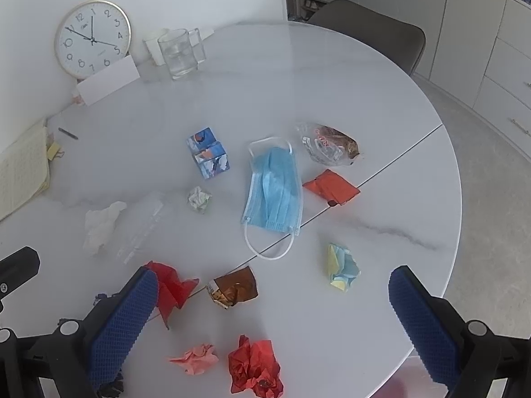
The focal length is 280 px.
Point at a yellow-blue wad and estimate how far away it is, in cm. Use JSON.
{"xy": [343, 267], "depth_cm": 33.4}
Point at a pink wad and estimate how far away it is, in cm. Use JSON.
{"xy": [196, 358], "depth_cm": 28.5}
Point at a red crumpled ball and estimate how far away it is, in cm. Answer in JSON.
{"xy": [255, 367], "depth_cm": 26.0}
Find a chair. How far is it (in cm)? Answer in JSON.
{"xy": [368, 28], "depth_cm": 71.3}
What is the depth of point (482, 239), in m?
1.073
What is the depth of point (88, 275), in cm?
37.6
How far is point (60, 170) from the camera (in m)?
0.537
